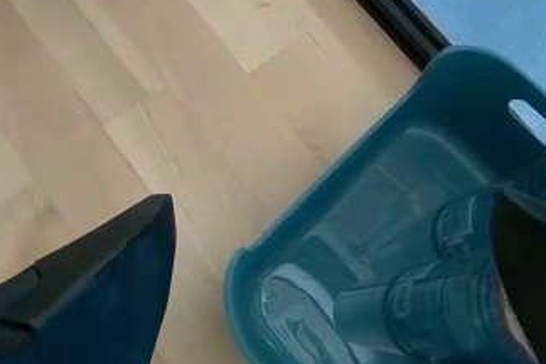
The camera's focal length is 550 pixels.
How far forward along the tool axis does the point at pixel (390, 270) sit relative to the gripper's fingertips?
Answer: 18.2 cm
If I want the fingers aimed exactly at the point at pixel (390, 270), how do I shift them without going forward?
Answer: 4.9 cm to the right, 13.6 cm down
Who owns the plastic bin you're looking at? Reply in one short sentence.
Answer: I can't tell who owns the bin from this photo.
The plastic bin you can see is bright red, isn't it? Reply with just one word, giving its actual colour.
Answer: Teal
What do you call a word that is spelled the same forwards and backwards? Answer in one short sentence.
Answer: It is called a palindrome.
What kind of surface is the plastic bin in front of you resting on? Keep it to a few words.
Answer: A light wooden surface
